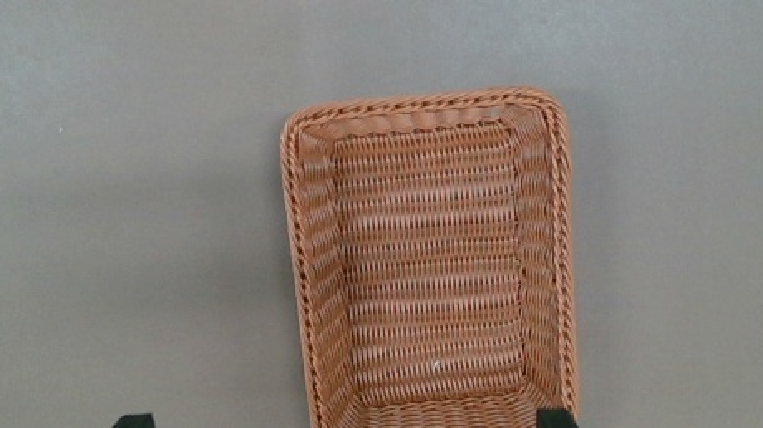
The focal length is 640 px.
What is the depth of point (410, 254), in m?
0.619
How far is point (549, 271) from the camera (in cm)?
56.9
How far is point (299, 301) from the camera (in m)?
0.576
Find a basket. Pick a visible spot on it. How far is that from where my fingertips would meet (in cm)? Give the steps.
Where the fingertips would meet: pixel (348, 422), depth ≈ 16.4 cm
Basket: pixel (428, 226), depth ≈ 61.2 cm
Ahead = object depth - fingertip depth = 61.2 - 16.4 = 44.8 cm
Right of the fingertips ≈ 4.7 cm
Down from the fingertips ≈ -2.4 cm
Total distance = √(ahead² + right² + down²) = √(44.8² + 4.7² + (-2.4)²) = 45.1 cm
